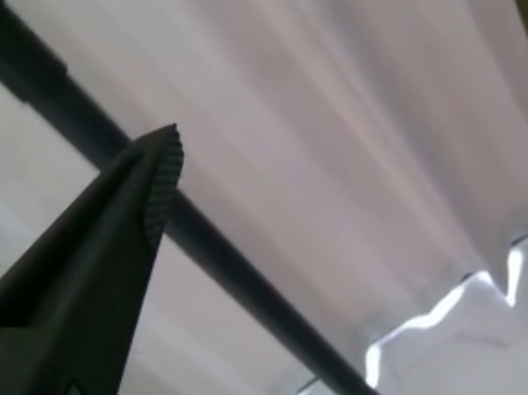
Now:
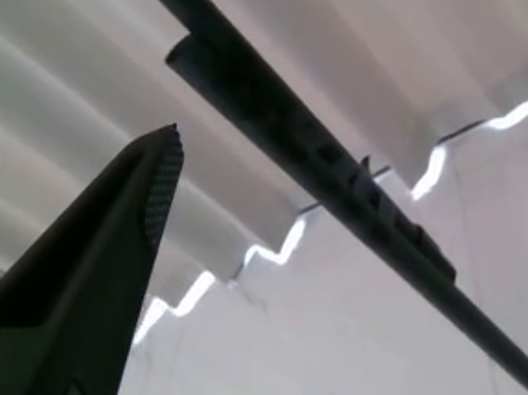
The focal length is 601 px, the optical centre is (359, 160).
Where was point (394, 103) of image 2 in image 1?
[331, 317]
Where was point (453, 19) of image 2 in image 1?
[381, 240]
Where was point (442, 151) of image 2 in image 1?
[376, 352]
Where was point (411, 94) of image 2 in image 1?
[344, 306]
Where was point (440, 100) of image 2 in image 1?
[371, 307]
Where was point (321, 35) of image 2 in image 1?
[265, 270]
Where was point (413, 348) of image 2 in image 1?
out of view
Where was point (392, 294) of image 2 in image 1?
out of view
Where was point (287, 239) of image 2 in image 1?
out of view
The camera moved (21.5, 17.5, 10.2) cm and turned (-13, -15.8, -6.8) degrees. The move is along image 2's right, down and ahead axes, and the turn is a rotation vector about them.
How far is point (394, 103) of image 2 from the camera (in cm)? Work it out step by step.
Match in image 1: (331, 317)
Lens distortion: small
With the camera's turn undone = (331, 317) rotated by (13, 15.8, 6.8) degrees = (487, 184)
Disparity in x = 487 − 394 = 93 px
Pixels from centre = 487 − 359 = 128 px
Depth = (focal length × move right − pixels from centre × move ahead) ÷ disparity = (601 × 21.5 − 128 × 10.2) ÷ 93 = (12921.5 − 1305.6) ÷ 93 = 11615.9 ÷ 93 = 124.9 cm
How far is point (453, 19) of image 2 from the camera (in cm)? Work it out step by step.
Match in image 1: (381, 240)
Lens distortion: small
With the camera's turn undone = (381, 240) rotated by (13, 15.8, 6.8) degrees = (551, 115)
Disparity in x = 551 − 453 = 98 px
Pixels from centre = 551 − 359 = 192 px
Depth = (focal length × move right − pixels from centre × move ahead) ÷ disparity = (601 × 21.5 − 192 × 10.2) ÷ 98 = (12921.5 − 1958.4) ÷ 98 = 10963.1 ÷ 98 = 111.9 cm
